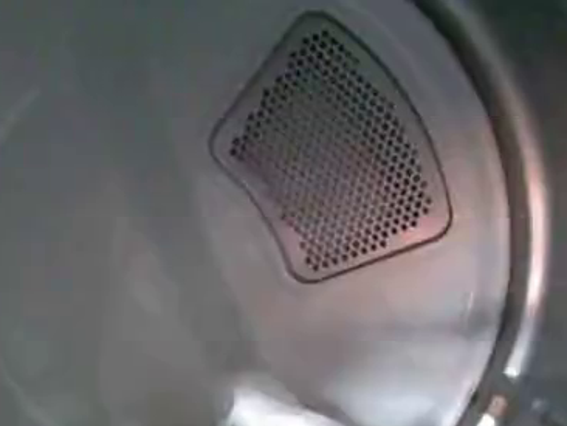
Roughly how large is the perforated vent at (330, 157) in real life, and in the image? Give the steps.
Real span ≈ 19.5 cm
Edges: (267, 61), (392, 252)
Span in pixels = √((392 − 267)² + (252 − 61)²) = 228 px
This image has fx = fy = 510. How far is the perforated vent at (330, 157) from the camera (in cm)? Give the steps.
Distance from the camera = focal length × real span ÷ span in pixels = 510 × 19.5 ÷ 228 = 43.6 cm
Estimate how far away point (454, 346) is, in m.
0.463
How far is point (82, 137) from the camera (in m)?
0.453
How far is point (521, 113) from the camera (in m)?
0.405
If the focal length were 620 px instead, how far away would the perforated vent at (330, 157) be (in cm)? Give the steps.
Distance from the camera = focal length × real span ÷ span in pixels = 620 × 19.5 ÷ 228 = 53.0 cm
